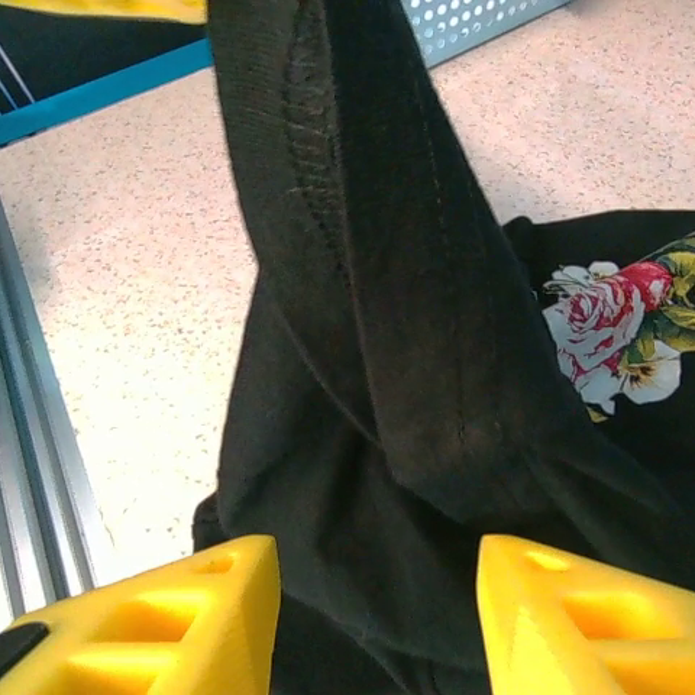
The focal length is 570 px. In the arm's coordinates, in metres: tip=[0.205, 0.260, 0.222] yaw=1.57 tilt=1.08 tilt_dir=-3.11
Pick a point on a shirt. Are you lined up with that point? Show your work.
Shirt: pixel (354, 217)
Spot straight below the gripper: (394, 628)
Gap right in the picture ≈ 0.000 m
Gap up in the picture ≈ 0.036 m
Picture right, in the arm's axes = (cos(yaw), sin(yaw)) = (cos(1.57), sin(1.57)) = (0.001, 1.000)
Picture up, in the arm's axes = (-sin(yaw), cos(yaw)) = (-1.000, 0.001)
Move = gap right · picture right + gap up · picture up = 0.000 · (0.001, 1.000) + 0.036 · (-1.000, 0.001) = (-0.036, 0.000) m
Goal = tip + move = (0.205, 0.260) + (-0.036, 0.000) = (0.169, 0.260) m
Distance to move = √((-0.036)² + 0.000²) = 0.036 m
Lined up (within 0.02 m)? 0.036 ≥ 0.02, so no
